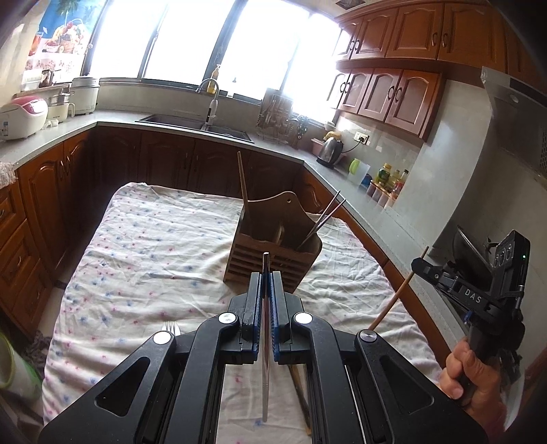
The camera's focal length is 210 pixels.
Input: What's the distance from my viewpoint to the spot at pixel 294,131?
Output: ~1.62 m
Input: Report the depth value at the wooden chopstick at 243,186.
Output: ~0.36 m
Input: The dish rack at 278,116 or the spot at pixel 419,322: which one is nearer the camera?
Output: the spot at pixel 419,322
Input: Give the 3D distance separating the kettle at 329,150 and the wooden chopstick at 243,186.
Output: ~1.28 m
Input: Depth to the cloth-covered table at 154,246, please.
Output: ~0.40 m
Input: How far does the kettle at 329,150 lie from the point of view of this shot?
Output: ~1.43 m
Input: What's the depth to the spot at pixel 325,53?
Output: ~1.47 m
